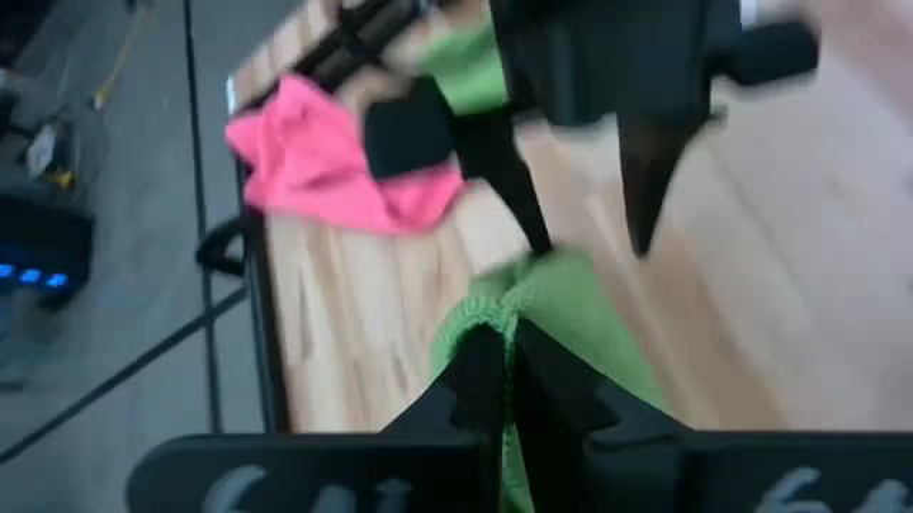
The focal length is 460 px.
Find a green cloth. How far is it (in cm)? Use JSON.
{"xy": [474, 94], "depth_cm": 19.8}
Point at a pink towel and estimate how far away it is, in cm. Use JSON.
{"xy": [296, 140], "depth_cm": 55.3}
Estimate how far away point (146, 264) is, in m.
2.50
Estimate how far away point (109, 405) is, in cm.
235.4
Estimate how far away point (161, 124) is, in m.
2.80
